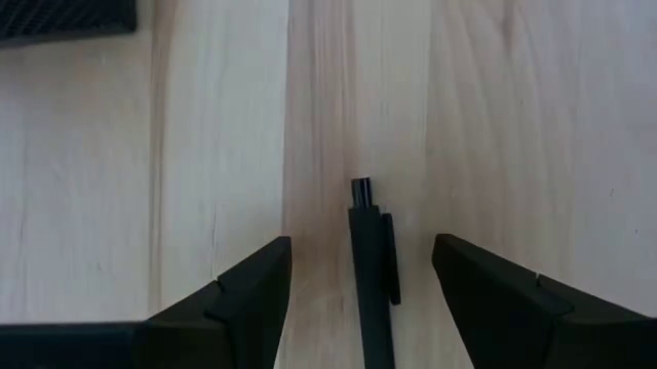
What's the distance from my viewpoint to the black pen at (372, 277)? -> 10.8 centimetres
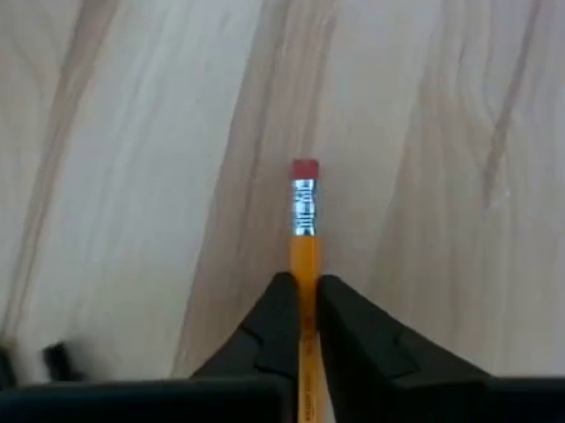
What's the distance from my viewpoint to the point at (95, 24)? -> 9.4 centimetres
